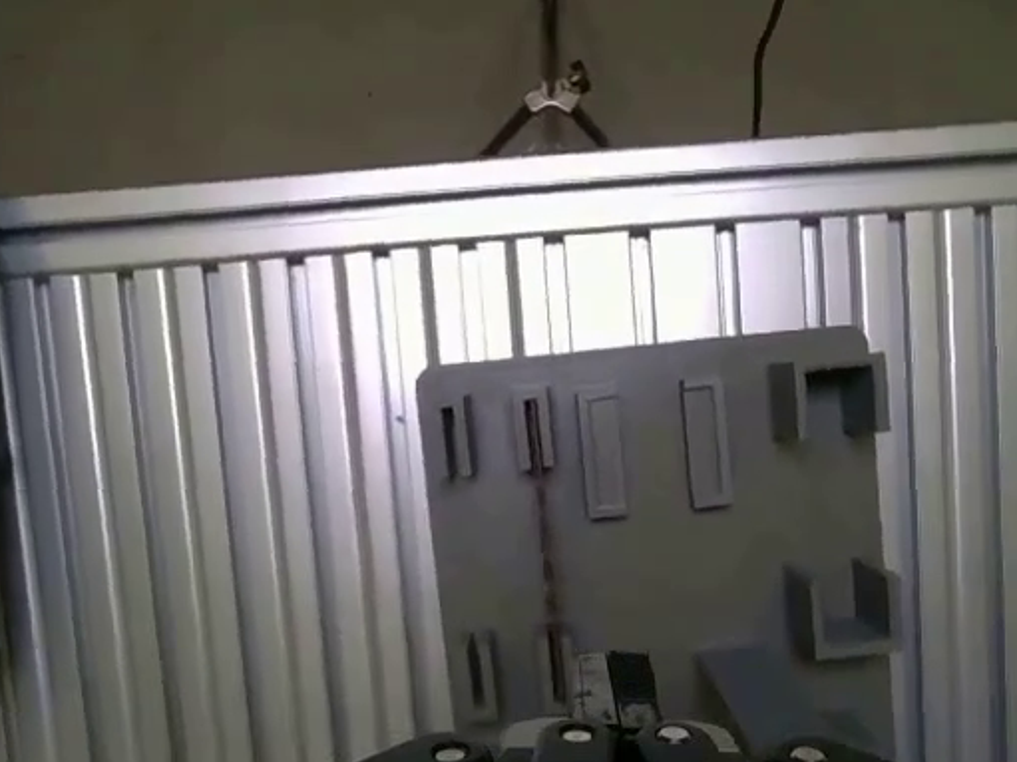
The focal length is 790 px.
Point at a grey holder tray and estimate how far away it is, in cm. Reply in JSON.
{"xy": [699, 468], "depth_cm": 35.3}
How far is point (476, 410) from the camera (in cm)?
35.3
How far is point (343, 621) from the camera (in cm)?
37.1
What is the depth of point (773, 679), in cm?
31.7
